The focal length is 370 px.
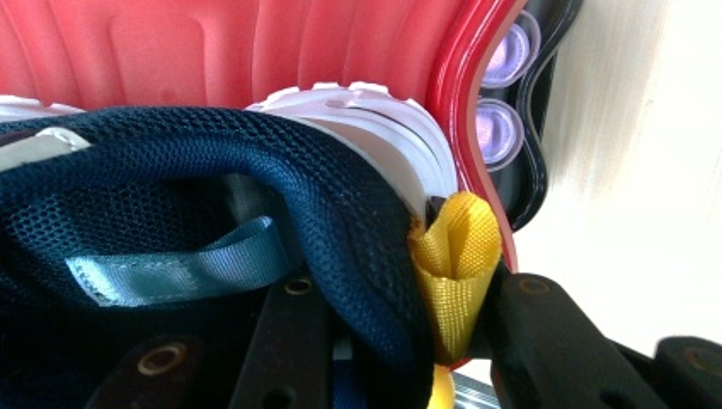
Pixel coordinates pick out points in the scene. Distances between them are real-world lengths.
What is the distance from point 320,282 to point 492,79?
27.8 cm

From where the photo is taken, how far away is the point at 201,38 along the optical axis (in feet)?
0.478

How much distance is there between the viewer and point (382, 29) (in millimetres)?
149

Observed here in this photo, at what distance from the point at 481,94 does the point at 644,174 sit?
21.4 centimetres

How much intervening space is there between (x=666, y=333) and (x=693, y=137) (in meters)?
0.216

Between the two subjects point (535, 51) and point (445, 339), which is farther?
point (535, 51)

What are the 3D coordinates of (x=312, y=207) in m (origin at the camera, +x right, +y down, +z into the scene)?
(-0.010, 0.000, 0.075)

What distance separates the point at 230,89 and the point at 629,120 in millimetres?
396

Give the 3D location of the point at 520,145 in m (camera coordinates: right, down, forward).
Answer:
(0.131, -0.049, 0.305)

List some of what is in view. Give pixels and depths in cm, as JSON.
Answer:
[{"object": "navy heel collar", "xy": [213, 171], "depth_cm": 8.0}]

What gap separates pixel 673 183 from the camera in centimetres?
37.0

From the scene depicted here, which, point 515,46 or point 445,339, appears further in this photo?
point 515,46

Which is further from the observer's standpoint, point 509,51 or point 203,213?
point 509,51

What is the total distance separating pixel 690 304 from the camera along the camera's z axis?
39.1cm

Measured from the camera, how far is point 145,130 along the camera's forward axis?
0.076 meters

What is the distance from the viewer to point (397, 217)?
0.260ft

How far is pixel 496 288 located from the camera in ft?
0.254

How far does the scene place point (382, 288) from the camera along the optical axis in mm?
72
